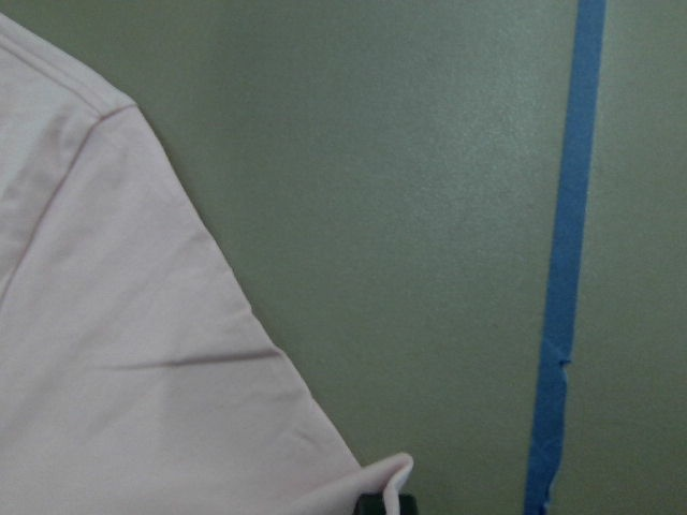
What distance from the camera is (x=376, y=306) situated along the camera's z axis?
0.17 meters

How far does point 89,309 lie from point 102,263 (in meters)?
0.02

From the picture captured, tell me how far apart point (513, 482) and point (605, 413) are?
0.04 m

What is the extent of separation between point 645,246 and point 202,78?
173 millimetres

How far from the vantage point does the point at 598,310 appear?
166mm

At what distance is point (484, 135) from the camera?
0.18 metres

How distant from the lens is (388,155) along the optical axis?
7.16 inches

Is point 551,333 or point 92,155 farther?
point 92,155

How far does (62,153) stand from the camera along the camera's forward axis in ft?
0.62

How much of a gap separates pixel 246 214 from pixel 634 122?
0.14 metres

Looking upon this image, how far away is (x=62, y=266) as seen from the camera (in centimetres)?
18.0

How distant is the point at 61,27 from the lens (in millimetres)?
201

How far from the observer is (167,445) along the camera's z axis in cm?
16.5

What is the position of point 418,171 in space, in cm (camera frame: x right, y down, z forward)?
(2.7, -3.1, 18.0)

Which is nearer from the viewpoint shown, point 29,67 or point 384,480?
point 384,480

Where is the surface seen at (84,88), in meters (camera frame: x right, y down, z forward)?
(-0.102, -0.066, 0.194)

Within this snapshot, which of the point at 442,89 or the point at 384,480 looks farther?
the point at 442,89

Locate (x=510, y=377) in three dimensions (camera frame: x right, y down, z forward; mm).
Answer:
(54, 40, 163)

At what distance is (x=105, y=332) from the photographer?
0.17m

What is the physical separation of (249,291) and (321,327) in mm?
29

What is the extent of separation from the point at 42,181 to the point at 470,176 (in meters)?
0.16
